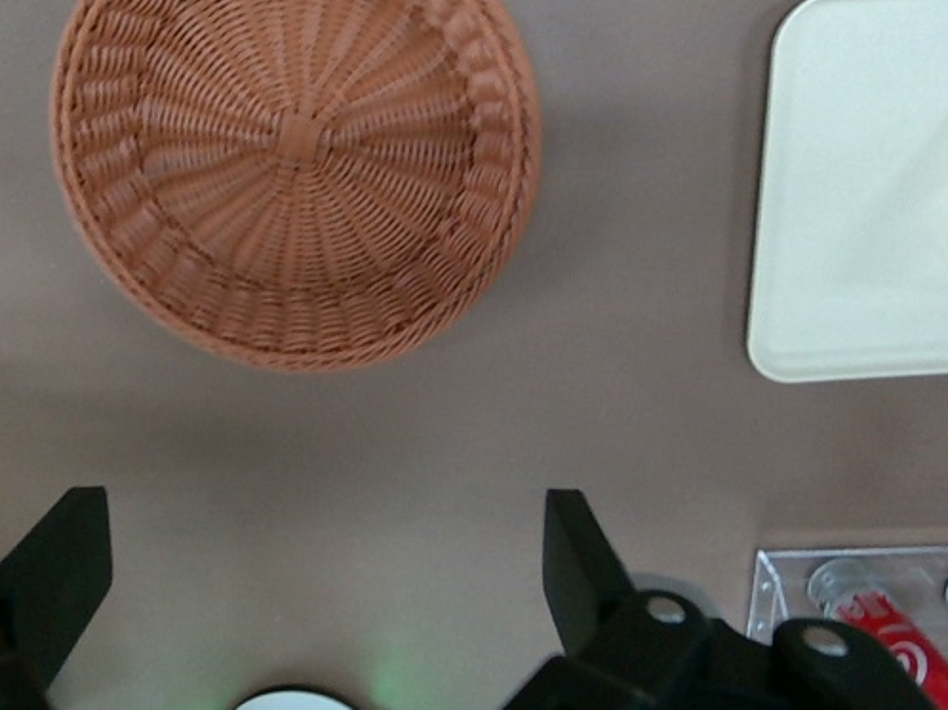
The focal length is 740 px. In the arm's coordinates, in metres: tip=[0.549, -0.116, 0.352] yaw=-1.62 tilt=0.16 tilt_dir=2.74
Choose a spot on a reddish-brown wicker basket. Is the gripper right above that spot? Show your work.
Reddish-brown wicker basket: pixel (296, 105)
Spot straight below the gripper: (395, 180)
Error right in the picture ~ -0.062 m
Error up in the picture ~ 0.049 m
Picture right, in the arm's axes = (cos(yaw), sin(yaw)) = (cos(-1.62), sin(-1.62)) = (-0.049, -0.999)
Picture up, in the arm's axes = (-sin(yaw), cos(yaw)) = (0.999, -0.049)
Move = error right * picture right + error up * picture up = -0.062 * (-0.049, -0.999) + 0.049 * (0.999, -0.049) = (0.052, 0.060) m
Goal = tip + move = (0.549, -0.116) + (0.052, 0.060) = (0.601, -0.056) m
Length of the move = sqrt(0.052**2 + 0.060**2) = 0.079 m
Lined up (within 0.02 m)? 0.079 >= 0.02, so no
